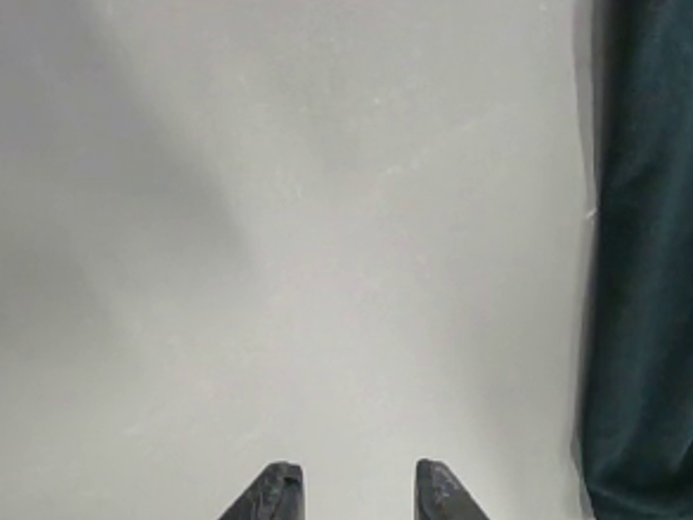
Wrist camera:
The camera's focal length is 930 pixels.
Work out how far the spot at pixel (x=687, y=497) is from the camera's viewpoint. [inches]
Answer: Roughly 12.1 inches.
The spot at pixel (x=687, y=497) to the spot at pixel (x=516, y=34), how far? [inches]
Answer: I get 7.4 inches.
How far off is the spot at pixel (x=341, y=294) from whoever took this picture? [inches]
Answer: Roughly 8.1 inches.
